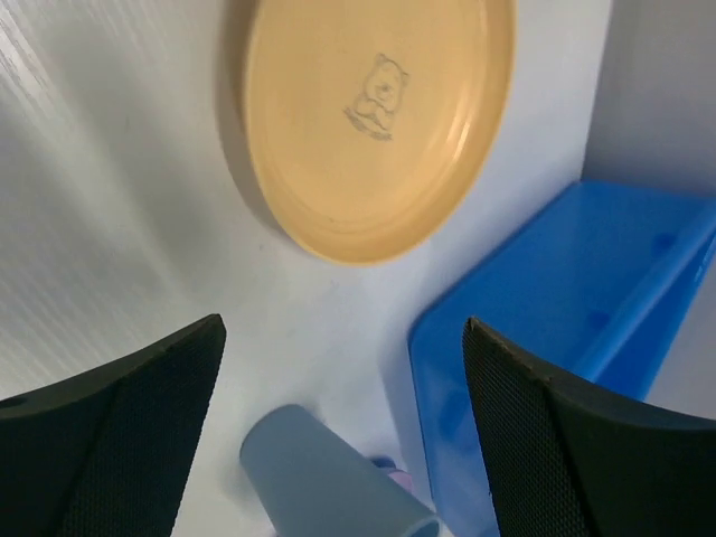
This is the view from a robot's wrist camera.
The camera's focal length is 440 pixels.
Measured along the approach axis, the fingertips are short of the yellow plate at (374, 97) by 6.1 inches.
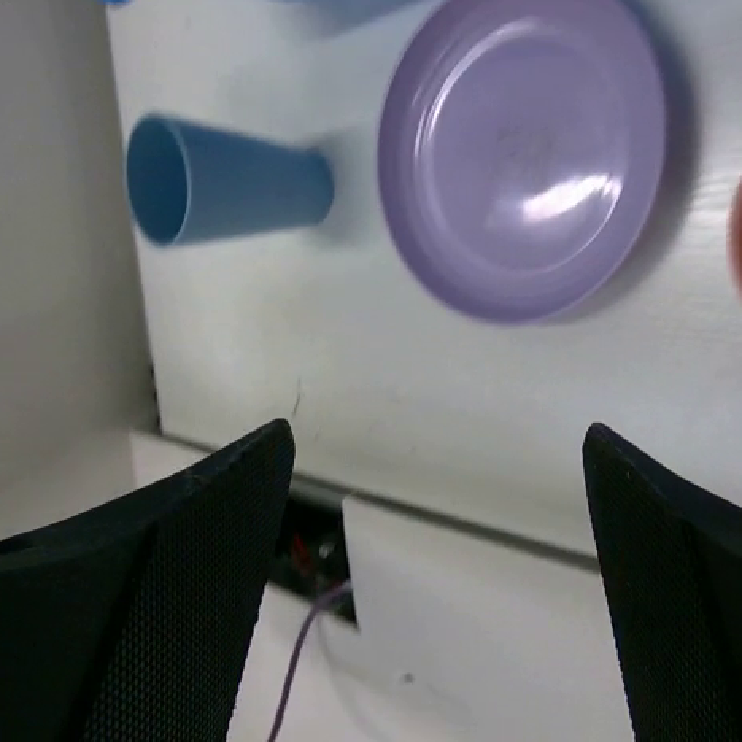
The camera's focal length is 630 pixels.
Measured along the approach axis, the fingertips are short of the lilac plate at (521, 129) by 10.3 inches.
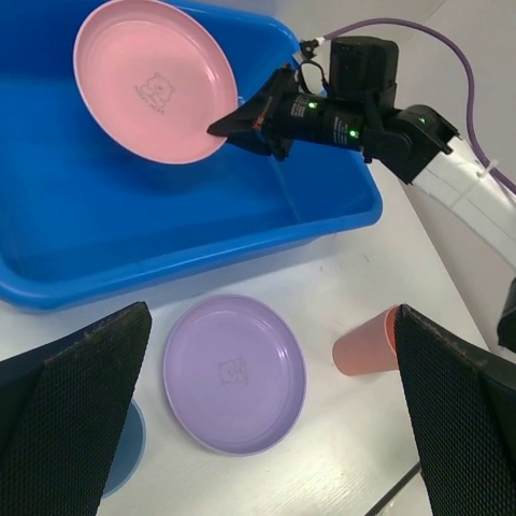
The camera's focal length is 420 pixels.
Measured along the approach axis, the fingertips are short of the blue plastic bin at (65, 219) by 10.8 inches.
